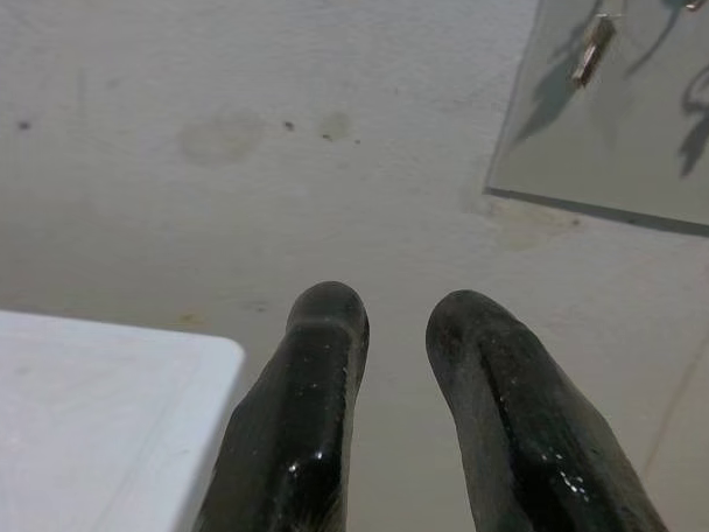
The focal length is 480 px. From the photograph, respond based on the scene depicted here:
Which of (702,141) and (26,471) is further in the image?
(702,141)

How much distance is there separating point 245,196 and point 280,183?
0.123 feet

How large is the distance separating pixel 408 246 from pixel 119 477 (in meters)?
0.311

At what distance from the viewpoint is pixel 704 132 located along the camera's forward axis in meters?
0.410

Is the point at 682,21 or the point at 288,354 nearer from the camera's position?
the point at 288,354

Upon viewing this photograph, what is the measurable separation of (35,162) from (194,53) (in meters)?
0.193

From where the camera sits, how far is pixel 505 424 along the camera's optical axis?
6.2 centimetres

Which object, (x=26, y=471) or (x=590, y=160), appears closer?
(x=26, y=471)

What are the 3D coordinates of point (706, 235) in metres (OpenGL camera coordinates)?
(0.344, 0.030, -0.451)

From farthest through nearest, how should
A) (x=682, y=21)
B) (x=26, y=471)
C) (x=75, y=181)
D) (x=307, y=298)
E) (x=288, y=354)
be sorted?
(x=75, y=181), (x=682, y=21), (x=26, y=471), (x=307, y=298), (x=288, y=354)

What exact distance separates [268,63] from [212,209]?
14.8cm

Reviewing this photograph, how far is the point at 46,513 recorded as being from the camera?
237 millimetres

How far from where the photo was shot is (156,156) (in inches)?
17.71

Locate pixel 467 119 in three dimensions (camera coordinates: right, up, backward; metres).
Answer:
(0.101, 0.131, -0.420)

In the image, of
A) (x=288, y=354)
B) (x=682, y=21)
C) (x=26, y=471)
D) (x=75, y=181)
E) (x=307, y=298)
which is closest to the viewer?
(x=288, y=354)

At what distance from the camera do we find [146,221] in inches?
18.75

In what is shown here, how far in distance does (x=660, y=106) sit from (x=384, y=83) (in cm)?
24.2

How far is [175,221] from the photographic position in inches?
18.69

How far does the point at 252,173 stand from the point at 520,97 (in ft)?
0.830

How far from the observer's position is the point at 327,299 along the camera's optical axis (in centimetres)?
9.3

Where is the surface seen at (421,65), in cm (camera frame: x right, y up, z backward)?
(5.8, 17.2, -40.6)

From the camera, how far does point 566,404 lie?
0.062m

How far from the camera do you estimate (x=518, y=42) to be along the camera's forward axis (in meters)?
0.393
